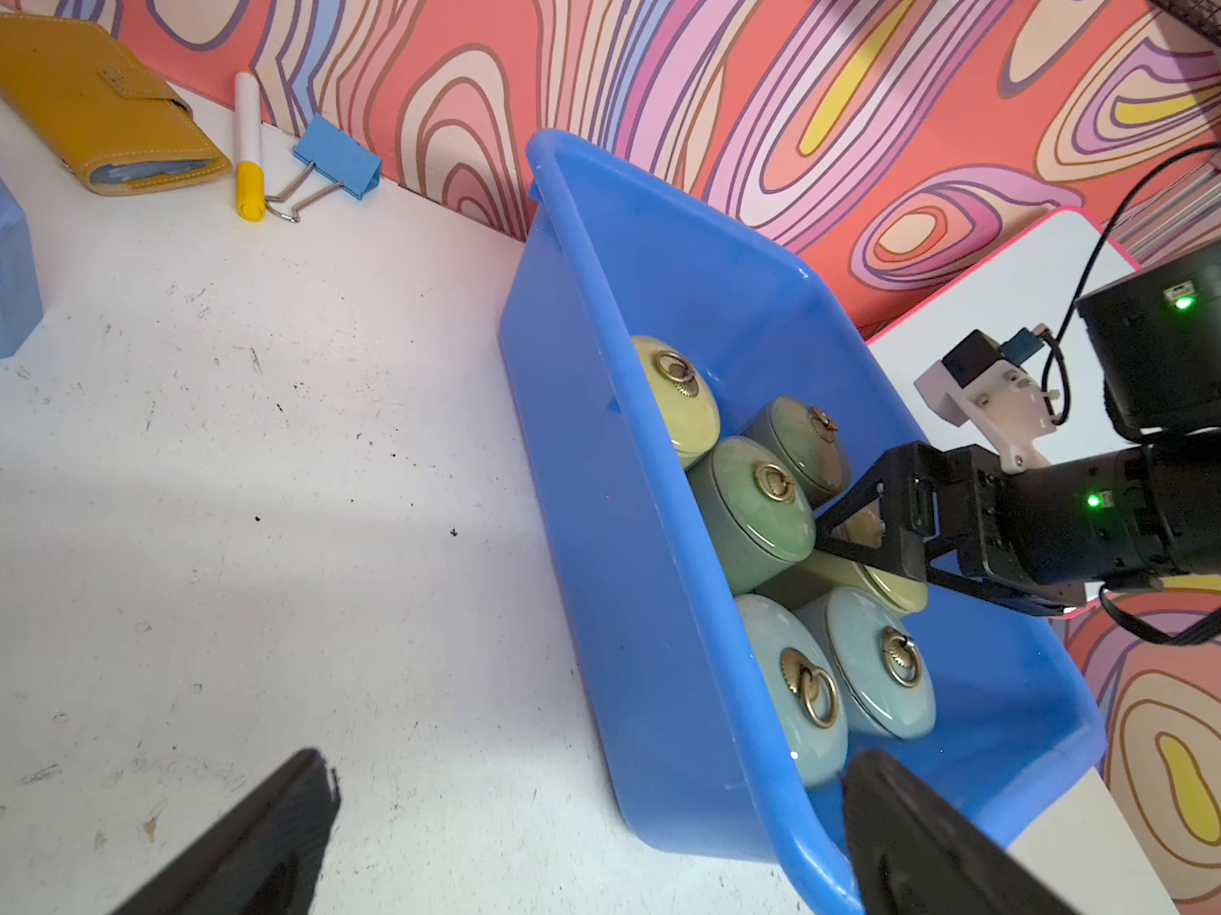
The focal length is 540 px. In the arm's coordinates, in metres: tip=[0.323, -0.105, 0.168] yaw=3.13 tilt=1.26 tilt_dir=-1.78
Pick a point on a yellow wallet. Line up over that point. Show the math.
Yellow wallet: pixel (102, 109)
Going straight down, the gripper lands at: (358, 889)
Offset right in the picture ≈ -0.228 m
Offset up in the picture ≈ 0.303 m
Picture right, in the arm's axes = (cos(yaw), sin(yaw)) = (cos(3.13), sin(3.13)) = (-1.000, 0.012)
Picture up, in the arm's axes = (-sin(yaw), cos(yaw)) = (-0.012, -1.000)
Move = offset right · picture right + offset up · picture up = -0.228 · (-1.000, 0.012) + 0.303 · (-0.012, -1.000) = (0.224, -0.306) m
Target = tip + move = (0.323, -0.105) + (0.224, -0.306) = (0.547, -0.411) m
Length of the move = √(0.224² + (-0.306)²) = 0.379 m
Lined up before moving (within 0.02 m)? 0.379 ≥ 0.02, so no
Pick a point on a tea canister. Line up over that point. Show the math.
Tea canister: pixel (747, 494)
Going straight down, the gripper lands at: (358, 889)
Offset right in the picture ≈ 0.141 m
Offset up in the picture ≈ 0.166 m
Picture right, in the arm's axes = (cos(yaw), sin(yaw)) = (cos(3.13), sin(3.13)) = (-1.000, 0.012)
Picture up, in the arm's axes = (-sin(yaw), cos(yaw)) = (-0.012, -1.000)
Move = offset right · picture right + offset up · picture up = 0.141 · (-1.000, 0.012) + 0.166 · (-0.012, -1.000) = (-0.143, -0.164) m
Target = tip + move = (0.323, -0.105) + (-0.143, -0.164) = (0.180, -0.269) m
Length of the move = √((-0.143)² + (-0.164)²) = 0.218 m
Lined up before moving (within 0.02 m)? 0.218 ≥ 0.02, so no
